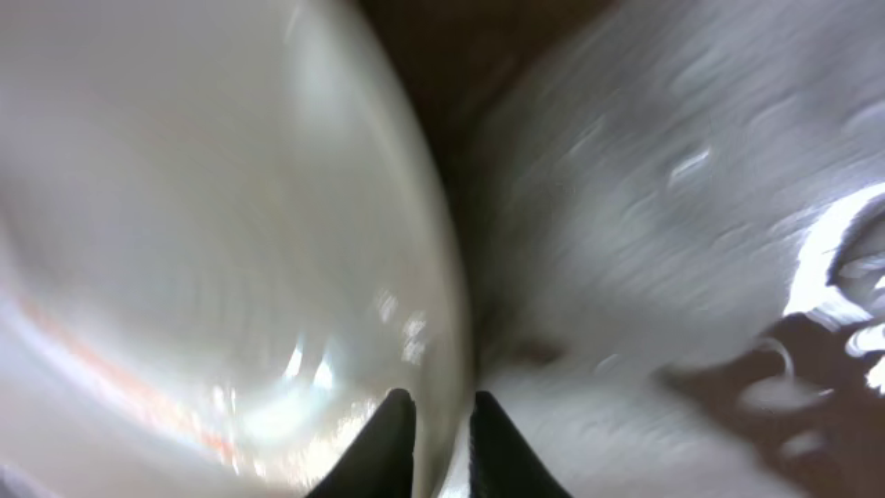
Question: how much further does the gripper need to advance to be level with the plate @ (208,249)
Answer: About 30 millimeters.

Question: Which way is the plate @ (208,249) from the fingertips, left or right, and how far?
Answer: Best guess: 58 millimeters to the left.

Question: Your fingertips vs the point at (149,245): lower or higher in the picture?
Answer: In the picture, the fingertips appear lower than the point at (149,245).

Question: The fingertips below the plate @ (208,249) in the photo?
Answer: Yes.

